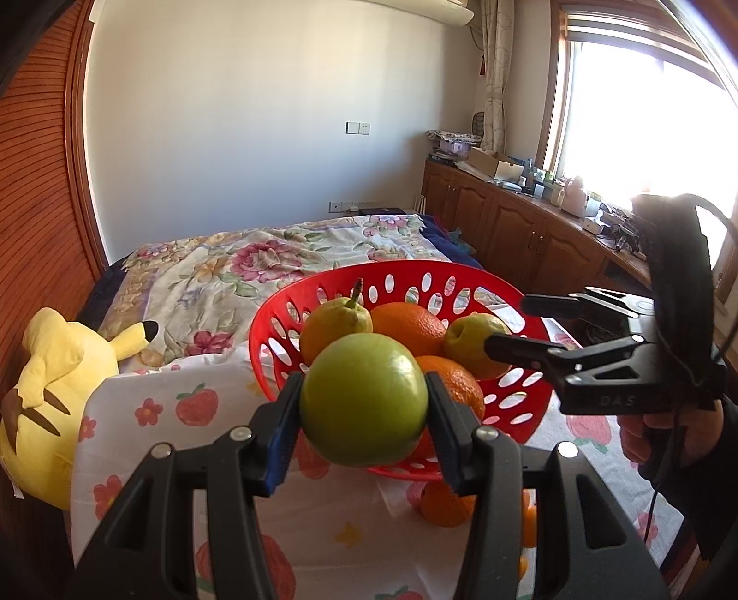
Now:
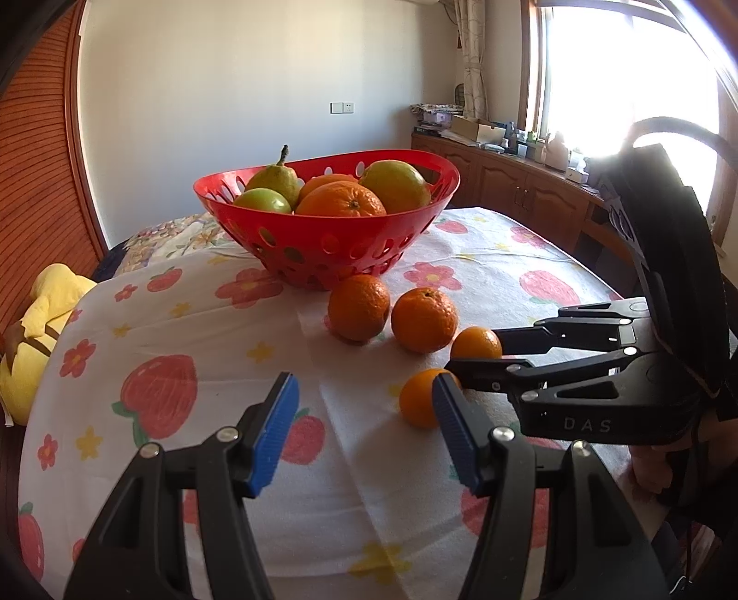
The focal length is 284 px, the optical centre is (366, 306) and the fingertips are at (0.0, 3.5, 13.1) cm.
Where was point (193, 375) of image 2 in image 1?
[283, 559]
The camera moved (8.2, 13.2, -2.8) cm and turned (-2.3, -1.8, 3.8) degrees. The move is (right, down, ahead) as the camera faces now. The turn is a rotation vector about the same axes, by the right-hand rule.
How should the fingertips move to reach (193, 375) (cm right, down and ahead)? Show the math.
Match in image 1: (283, 559)
Lens distortion: too large to triangulate
Depth by eye ≈ 17.4 cm
Right of the camera ≈ -12.6 cm
Down from the camera ≈ 5.0 cm
Offset = (right, down, depth) − fingertips = (-12.6, 5.0, 17.4) − (0.0, 3.5, 13.1) = (-12.6, 1.5, 4.3) cm
Between the fingers? no
